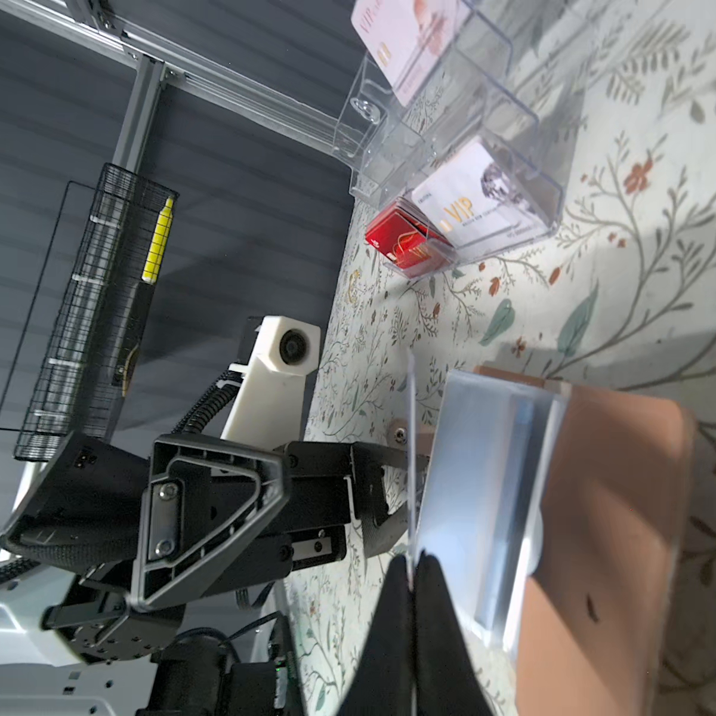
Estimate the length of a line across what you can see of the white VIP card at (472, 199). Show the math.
True span ≈ 5.7 cm
Endpoints: (443, 164), (511, 245)
Span in pixels = √((511 − 443)² + (245 − 164)²) = 106 px
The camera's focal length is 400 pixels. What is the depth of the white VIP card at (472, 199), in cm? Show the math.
Depth = focal length × true span / span in pixels = 400 × 5.7 / 106 = 21.5 cm
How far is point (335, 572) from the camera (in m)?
0.403
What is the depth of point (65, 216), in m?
0.619
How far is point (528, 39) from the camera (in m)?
0.271
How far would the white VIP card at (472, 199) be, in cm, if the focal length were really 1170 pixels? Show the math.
Depth = focal length × true span / span in pixels = 1170 × 5.7 / 106 = 62.9 cm
